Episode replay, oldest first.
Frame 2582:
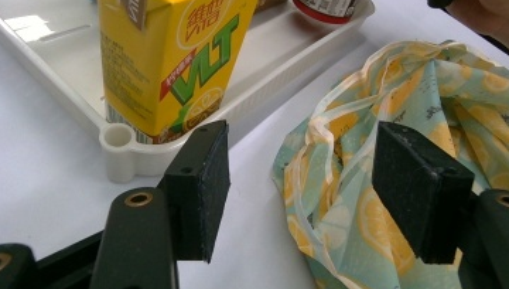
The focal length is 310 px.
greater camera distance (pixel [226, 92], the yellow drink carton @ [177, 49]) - Pixel [226, 92]
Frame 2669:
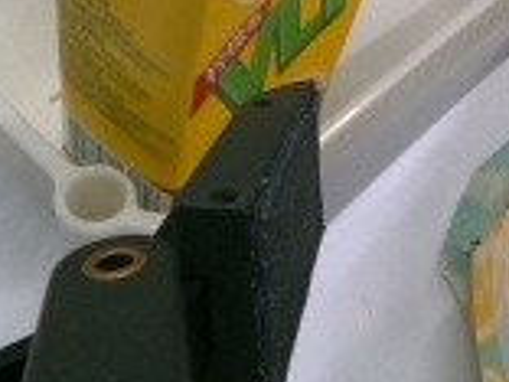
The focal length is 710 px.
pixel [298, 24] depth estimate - 0.171 m
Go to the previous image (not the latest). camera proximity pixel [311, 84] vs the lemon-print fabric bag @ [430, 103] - The lemon-print fabric bag @ [430, 103]
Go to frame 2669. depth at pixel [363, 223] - 0.216 m
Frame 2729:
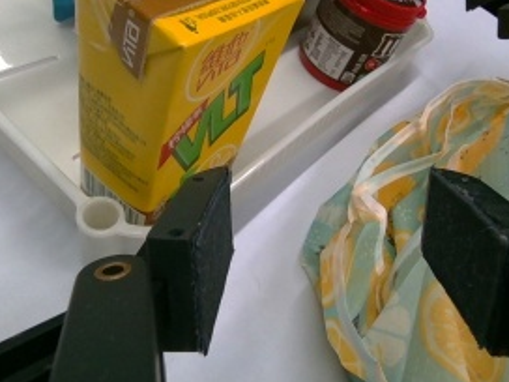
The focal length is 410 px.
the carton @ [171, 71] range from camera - 0.118 m
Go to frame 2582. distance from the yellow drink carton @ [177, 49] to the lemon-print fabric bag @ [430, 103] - 0.143 m
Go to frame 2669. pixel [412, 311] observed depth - 0.203 m
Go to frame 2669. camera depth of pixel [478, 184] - 0.211 m
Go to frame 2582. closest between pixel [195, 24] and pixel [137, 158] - Pixel [195, 24]
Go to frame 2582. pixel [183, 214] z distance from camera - 0.076 m
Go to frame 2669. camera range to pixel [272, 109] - 0.100 m
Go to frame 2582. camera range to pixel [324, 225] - 0.165 m
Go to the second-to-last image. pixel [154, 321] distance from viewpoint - 0.068 m
